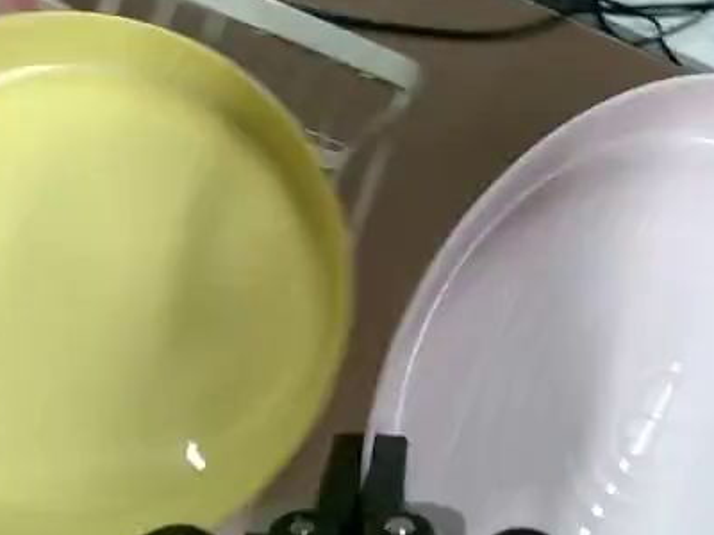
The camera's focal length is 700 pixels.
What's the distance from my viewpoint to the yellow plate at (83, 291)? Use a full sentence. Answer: The estimated depth of the yellow plate at (83, 291) from the camera is 24.5 centimetres.
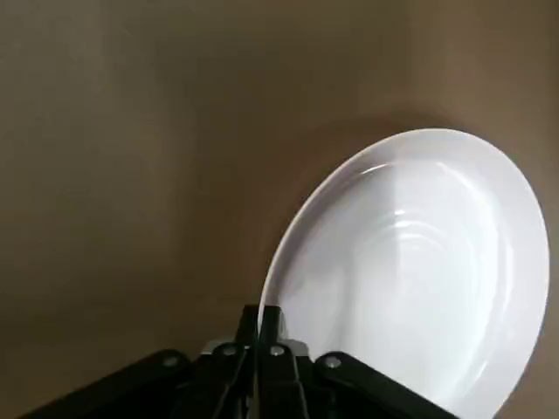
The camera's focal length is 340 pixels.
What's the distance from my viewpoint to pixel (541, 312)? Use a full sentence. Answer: The estimated depth of pixel (541, 312) from the camera is 20.4 centimetres.
